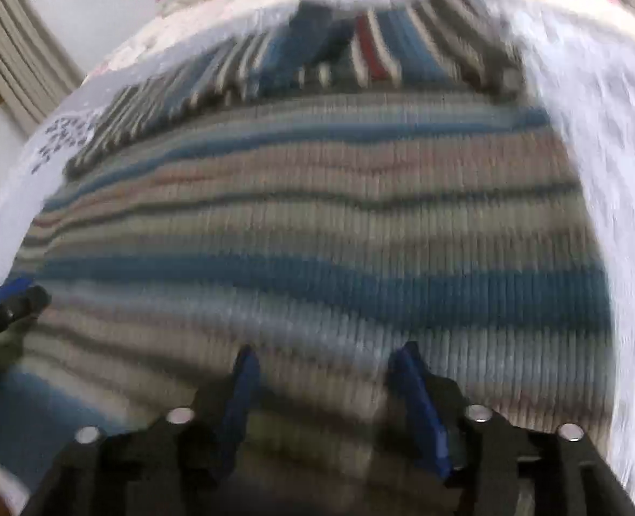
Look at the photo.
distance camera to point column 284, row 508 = 9.9 cm
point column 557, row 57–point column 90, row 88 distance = 81.4 cm
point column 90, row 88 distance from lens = 53.1 cm
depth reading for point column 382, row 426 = 10.7 cm
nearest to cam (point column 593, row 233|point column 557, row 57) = Point column 593, row 233
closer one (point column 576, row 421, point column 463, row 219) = Point column 576, row 421
